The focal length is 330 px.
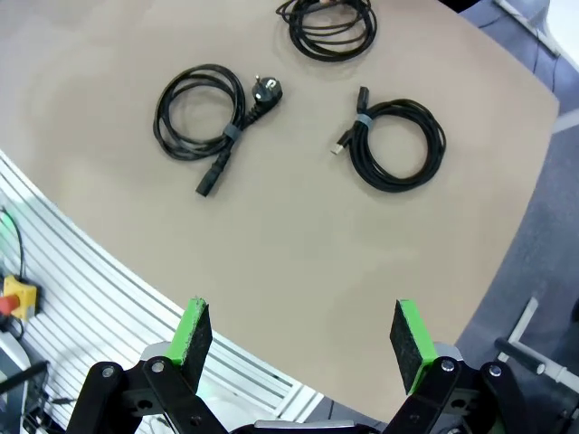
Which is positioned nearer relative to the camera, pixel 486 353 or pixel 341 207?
pixel 341 207

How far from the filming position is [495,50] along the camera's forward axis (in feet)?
1.30

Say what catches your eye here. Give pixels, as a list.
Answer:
- plug cable [204,118]
- slim cable [398,146]

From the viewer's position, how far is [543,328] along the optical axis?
4.262 feet

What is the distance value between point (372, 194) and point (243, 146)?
0.569 ft

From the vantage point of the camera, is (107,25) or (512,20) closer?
(107,25)

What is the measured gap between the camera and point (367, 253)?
1.316ft

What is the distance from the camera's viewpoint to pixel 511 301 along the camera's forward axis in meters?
1.31

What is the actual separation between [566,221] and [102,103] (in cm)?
198.0

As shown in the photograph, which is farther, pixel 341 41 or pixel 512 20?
pixel 512 20

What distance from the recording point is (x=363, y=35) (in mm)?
395

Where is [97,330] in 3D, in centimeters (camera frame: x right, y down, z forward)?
(-39.0, 21.5, 56.3)

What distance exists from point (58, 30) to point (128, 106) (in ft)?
0.90

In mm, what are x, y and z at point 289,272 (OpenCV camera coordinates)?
(1, 59, 404)

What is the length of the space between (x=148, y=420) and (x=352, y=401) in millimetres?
442

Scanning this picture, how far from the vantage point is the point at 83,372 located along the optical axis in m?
0.56

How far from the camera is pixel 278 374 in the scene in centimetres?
55.4

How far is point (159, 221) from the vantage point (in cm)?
40.8
